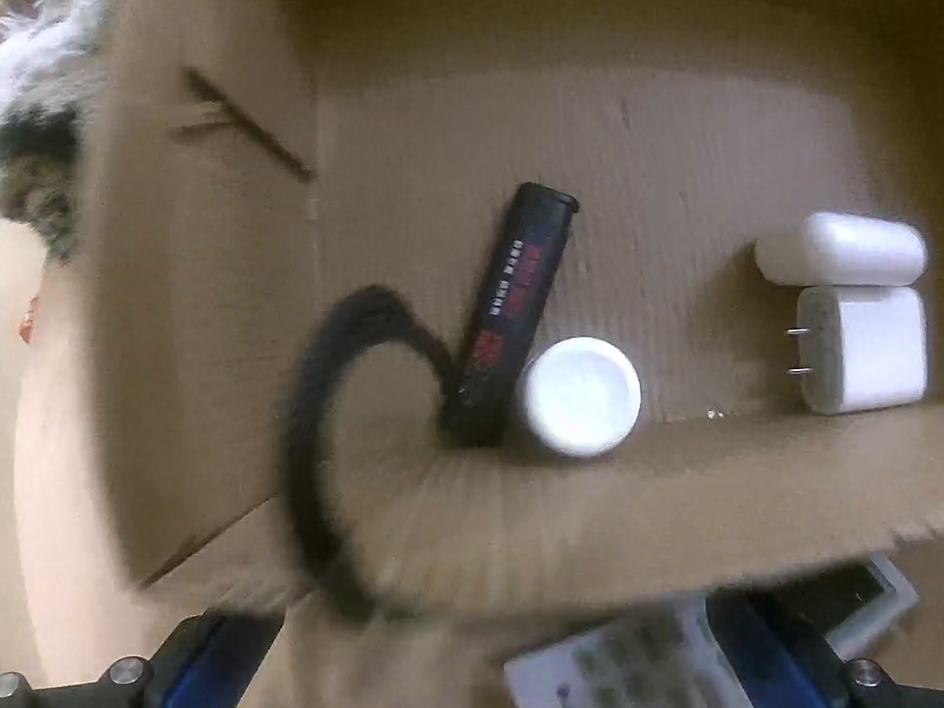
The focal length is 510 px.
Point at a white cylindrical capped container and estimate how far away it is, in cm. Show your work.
Pixel: (580, 394)
Edges: (535, 436), (627, 359)
Apparent size = sqrt((627 - 535)^2 + (436 - 359)^2) = 120 px
Physical size ≈ 2.3 cm
Depth = focal length * physical size / apparent size = 510 * 2.3 / 120 = 9.8 cm
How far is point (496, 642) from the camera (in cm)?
12.2
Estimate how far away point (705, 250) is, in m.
0.134
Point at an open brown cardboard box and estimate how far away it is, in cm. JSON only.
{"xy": [666, 127], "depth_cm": 13.1}
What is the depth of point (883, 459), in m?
0.086
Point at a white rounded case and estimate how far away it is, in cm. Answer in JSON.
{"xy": [839, 250], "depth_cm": 9.9}
